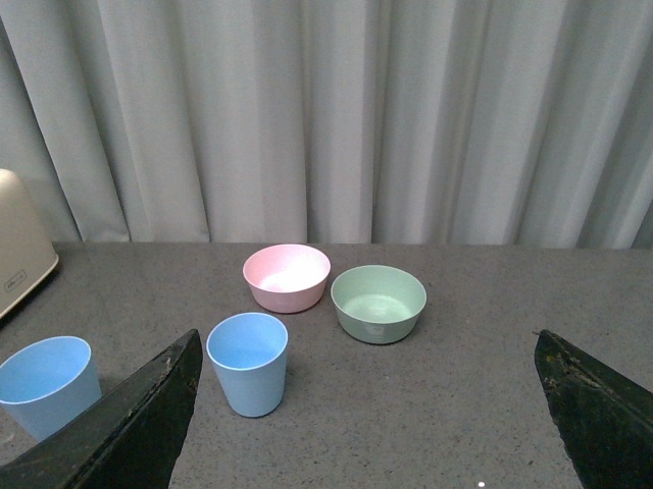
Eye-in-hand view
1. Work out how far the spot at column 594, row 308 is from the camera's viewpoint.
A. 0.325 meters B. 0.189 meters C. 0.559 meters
C
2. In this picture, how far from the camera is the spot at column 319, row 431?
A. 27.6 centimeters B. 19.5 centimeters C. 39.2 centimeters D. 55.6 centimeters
C
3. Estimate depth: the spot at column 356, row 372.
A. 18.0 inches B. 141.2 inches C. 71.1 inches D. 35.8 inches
A
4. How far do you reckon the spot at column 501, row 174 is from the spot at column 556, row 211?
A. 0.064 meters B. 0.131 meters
B
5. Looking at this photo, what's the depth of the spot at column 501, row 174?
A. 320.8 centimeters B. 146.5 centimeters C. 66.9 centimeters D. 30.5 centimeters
C
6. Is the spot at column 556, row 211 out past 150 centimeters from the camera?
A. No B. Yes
A
